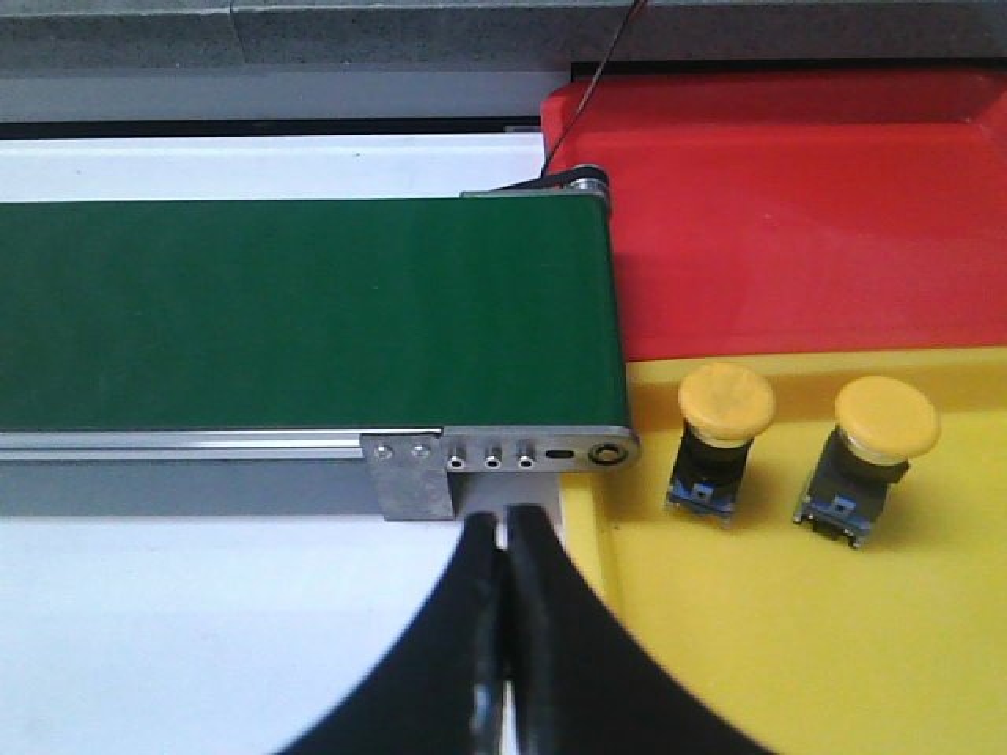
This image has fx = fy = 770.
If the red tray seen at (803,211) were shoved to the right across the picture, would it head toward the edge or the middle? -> The edge.
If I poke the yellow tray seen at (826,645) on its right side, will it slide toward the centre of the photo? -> Yes.
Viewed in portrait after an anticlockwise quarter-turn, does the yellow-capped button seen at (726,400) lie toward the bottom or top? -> Top.
